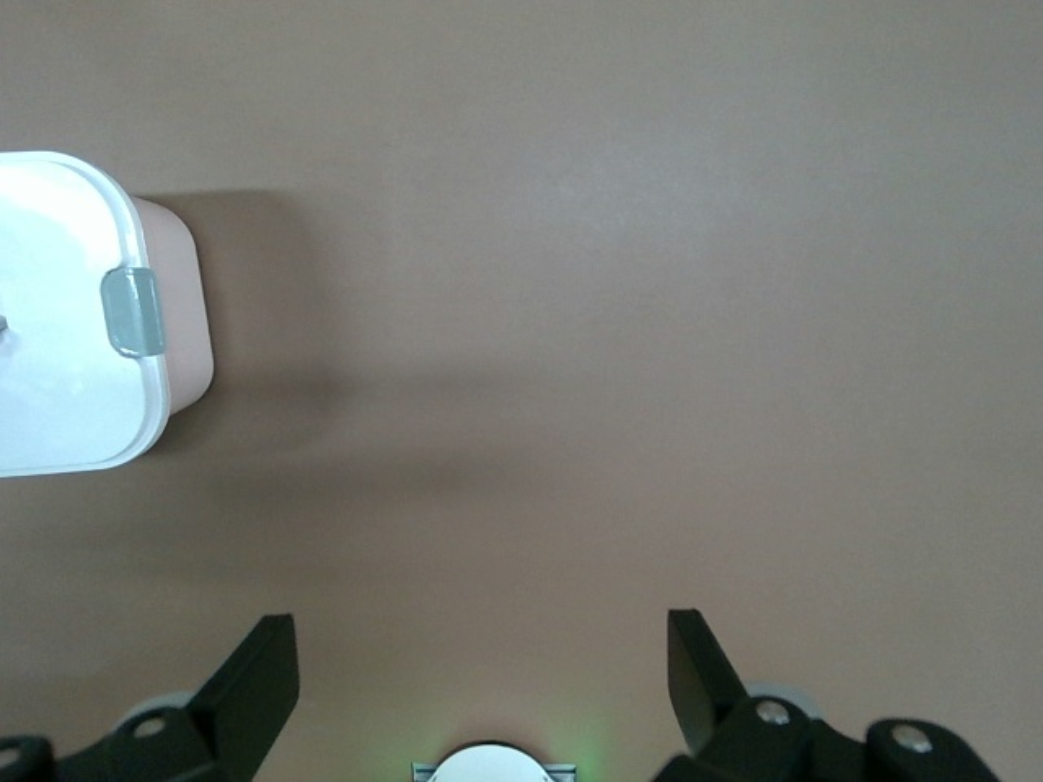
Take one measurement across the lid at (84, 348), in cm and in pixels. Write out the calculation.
Physical size ≈ 23.1 cm
Edge pixels: (84, 163), (84, 468)
Size in the image = 468 - 163 = 305 px
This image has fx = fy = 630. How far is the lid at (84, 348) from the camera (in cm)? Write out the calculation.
Depth = focal length * physical size / size in the image = 630 * 23.1 / 305 = 47.7 cm
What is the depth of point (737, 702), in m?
0.112
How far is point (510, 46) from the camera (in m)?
0.565
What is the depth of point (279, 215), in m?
0.597
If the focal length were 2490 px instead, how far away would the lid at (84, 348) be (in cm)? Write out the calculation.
Depth = focal length * physical size / size in the image = 2490 * 23.1 / 305 = 188.6 cm
